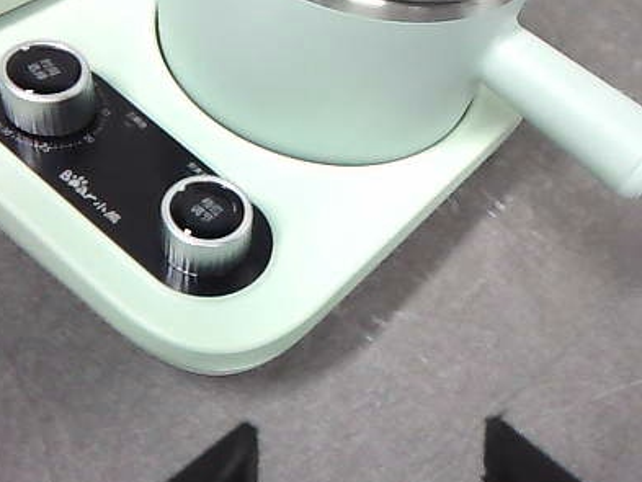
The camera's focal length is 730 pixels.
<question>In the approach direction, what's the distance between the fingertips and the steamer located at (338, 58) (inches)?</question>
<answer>6.8</answer>
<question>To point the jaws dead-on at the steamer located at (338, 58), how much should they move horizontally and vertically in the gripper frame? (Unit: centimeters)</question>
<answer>left 1.2, up 4.7</answer>
